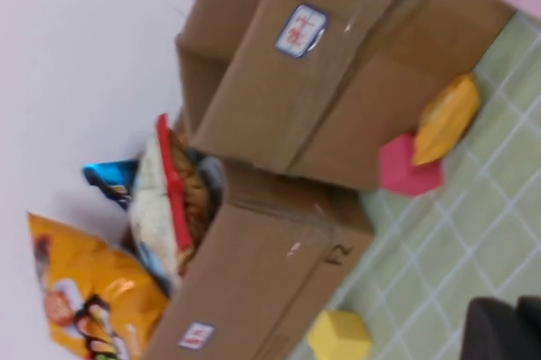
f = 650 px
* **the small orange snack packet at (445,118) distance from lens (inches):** 19
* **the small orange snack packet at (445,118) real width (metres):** 0.03
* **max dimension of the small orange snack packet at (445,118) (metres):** 0.08
